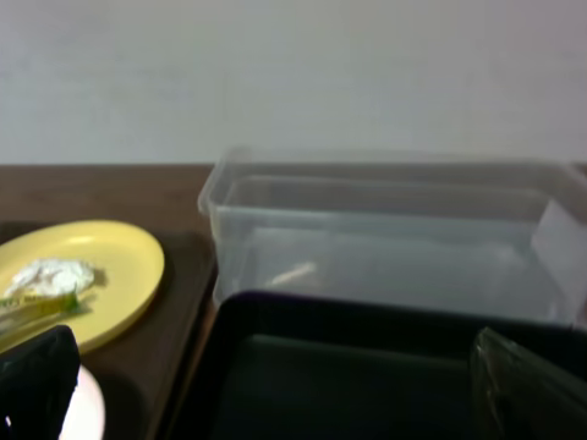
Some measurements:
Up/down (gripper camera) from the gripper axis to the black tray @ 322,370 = down
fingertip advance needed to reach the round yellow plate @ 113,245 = 294 millimetres
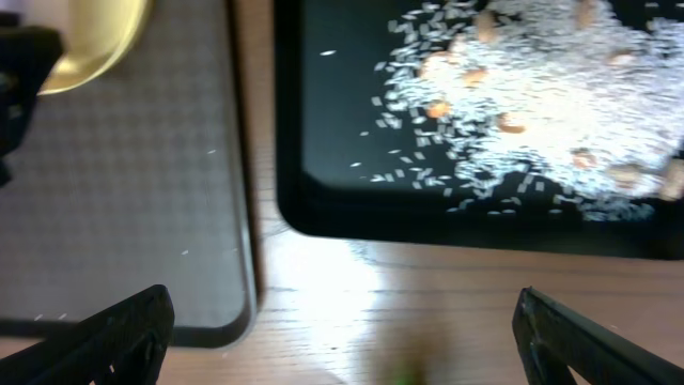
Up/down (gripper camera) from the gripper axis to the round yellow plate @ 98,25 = up
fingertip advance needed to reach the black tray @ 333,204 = 163 millimetres
